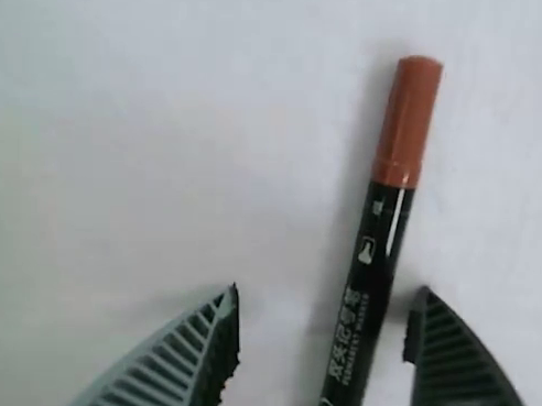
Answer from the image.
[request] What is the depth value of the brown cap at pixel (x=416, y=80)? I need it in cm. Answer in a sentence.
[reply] The brown cap at pixel (x=416, y=80) sits 11.1 cm from the camera.
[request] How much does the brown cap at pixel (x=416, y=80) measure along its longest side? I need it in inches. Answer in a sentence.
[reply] A ruler laid along the brown cap at pixel (x=416, y=80) would read about 1.2 in.
